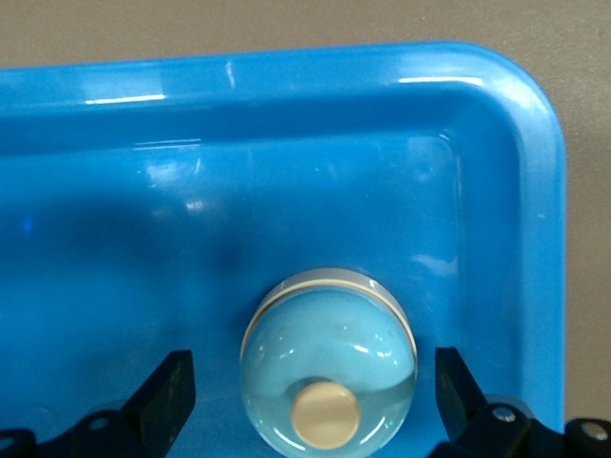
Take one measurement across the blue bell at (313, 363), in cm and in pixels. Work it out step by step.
Actual size ≈ 5.8 cm
Edge pixels: (240, 363), (417, 363)
Apparent size = 417 − 240 = 177 px
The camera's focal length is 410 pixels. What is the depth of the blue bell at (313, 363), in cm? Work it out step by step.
Distance = focal length × actual size ÷ apparent size = 410 × 5.8 ÷ 177 = 13.4 cm
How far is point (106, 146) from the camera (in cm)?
14.7
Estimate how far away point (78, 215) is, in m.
0.152
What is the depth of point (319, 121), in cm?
13.6
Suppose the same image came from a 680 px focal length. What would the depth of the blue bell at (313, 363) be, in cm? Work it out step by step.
Distance = focal length × actual size ÷ apparent size = 680 × 5.8 ÷ 177 = 22.3 cm
